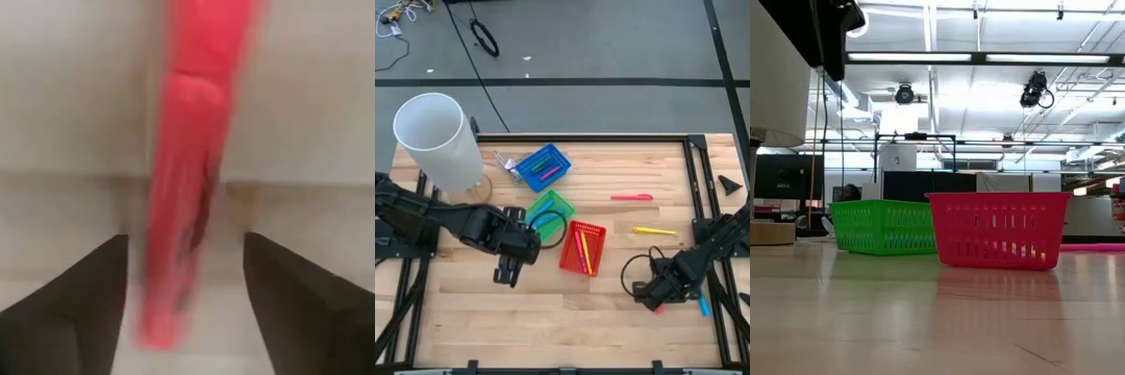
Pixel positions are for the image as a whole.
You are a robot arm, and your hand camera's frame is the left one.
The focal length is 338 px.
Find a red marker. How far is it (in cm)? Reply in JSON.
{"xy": [185, 188], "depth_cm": 9.5}
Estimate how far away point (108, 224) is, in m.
0.111
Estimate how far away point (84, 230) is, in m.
0.113
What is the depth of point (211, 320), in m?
0.140
